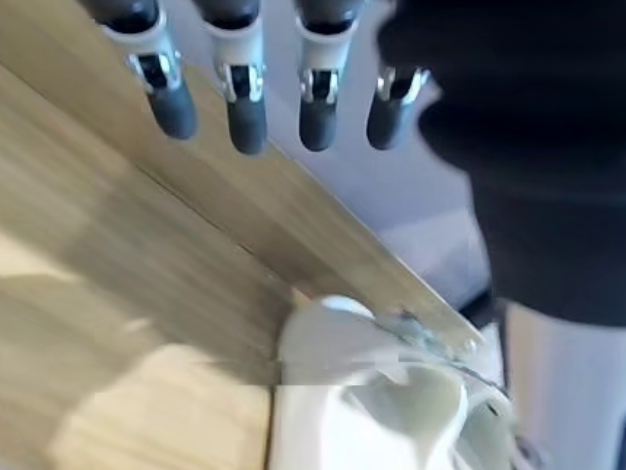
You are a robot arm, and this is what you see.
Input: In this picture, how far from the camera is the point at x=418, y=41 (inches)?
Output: 2.5 inches
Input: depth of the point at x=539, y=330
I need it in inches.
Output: 3.3 inches
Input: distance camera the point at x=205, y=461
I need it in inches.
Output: 7.4 inches
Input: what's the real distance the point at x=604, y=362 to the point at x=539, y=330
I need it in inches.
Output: 0.5 inches
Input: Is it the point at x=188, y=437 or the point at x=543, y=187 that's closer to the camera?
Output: The point at x=543, y=187
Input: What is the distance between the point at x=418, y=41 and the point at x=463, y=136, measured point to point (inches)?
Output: 0.5 inches
